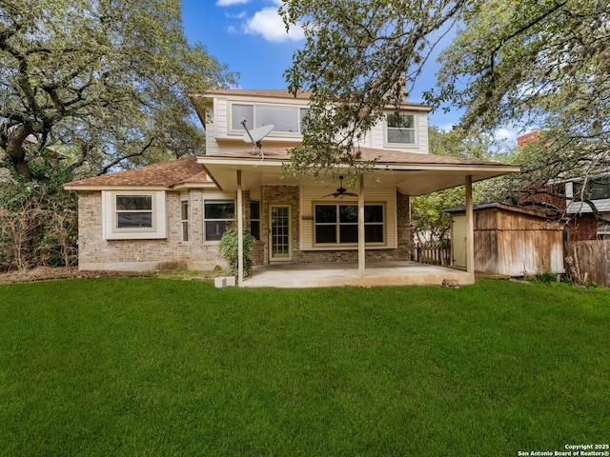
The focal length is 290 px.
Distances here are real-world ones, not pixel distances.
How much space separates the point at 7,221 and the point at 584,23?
1468cm

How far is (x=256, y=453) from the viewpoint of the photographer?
2.47 metres

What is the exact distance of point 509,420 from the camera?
2.88 m

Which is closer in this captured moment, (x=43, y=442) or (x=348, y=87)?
(x=43, y=442)

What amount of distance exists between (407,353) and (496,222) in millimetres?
6619

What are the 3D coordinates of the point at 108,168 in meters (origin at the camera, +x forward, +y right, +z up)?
(16.89, -11.40, 3.45)

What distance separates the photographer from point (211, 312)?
558 centimetres

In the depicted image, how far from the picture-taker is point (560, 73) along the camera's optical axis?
19.3ft

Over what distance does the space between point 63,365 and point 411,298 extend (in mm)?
6169

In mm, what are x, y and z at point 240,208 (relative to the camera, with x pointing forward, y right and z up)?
(7191, -1586, 505)

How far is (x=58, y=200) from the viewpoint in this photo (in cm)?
1032

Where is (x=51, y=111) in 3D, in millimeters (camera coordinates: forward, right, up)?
(11039, -9576, 4418)

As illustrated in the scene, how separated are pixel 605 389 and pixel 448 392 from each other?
1.84 meters

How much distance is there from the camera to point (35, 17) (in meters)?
7.77

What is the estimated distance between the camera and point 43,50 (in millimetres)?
8430

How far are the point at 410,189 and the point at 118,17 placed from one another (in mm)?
10968

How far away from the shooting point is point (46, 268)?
951cm

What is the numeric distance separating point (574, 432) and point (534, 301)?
15.0 feet

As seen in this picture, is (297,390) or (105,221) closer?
(297,390)

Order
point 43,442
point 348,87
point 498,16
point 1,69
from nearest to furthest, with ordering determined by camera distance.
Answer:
point 43,442
point 348,87
point 498,16
point 1,69

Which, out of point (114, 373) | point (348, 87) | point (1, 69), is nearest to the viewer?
point (114, 373)

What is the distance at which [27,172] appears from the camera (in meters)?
10.7

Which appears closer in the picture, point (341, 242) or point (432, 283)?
point (432, 283)
